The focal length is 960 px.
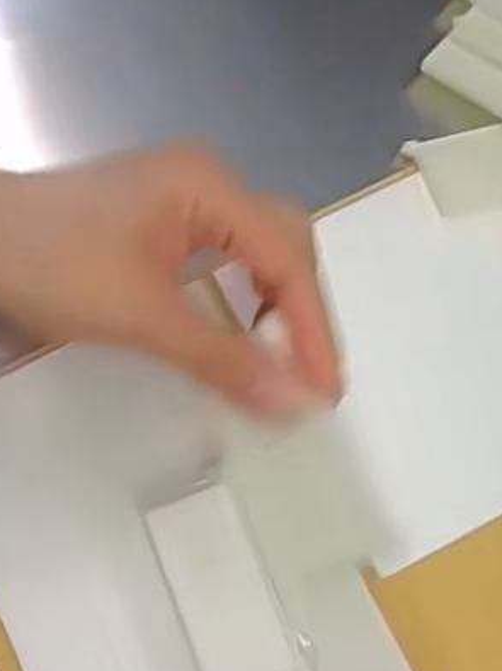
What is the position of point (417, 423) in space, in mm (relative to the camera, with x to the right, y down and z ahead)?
(67, 35, 404)

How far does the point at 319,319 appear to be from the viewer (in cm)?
30.2

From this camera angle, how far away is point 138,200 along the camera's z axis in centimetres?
28.3

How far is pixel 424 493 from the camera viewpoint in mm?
397

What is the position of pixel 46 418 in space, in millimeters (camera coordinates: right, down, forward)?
(-83, 33, 385)

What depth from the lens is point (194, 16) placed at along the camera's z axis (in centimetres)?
45.2

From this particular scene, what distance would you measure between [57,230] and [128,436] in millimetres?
130

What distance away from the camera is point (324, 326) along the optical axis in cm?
30.2

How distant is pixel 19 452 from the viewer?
385mm

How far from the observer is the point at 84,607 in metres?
0.388

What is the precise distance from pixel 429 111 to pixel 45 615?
0.279 meters

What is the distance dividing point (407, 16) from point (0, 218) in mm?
251

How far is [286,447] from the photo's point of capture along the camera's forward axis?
40.6cm

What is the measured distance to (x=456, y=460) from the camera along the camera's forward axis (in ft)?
1.311

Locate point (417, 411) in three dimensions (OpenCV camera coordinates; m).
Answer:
(0.067, 0.030, 0.405)
